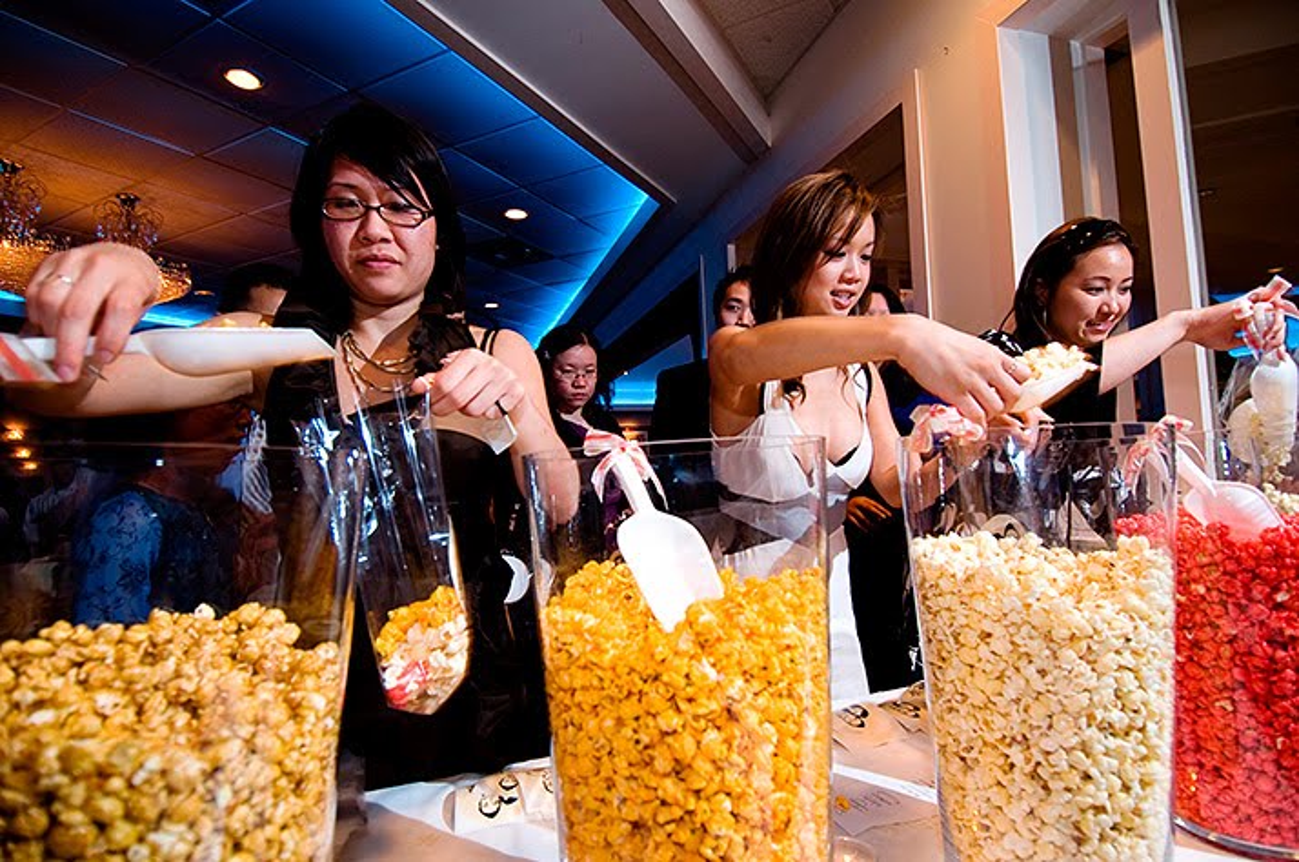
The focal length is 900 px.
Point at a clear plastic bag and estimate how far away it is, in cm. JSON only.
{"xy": [410, 562], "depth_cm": 77.7}
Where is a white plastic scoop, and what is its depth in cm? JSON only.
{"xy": [215, 348], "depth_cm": 60.7}
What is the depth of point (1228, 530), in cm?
79.7
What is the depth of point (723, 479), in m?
0.693
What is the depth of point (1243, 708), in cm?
77.7
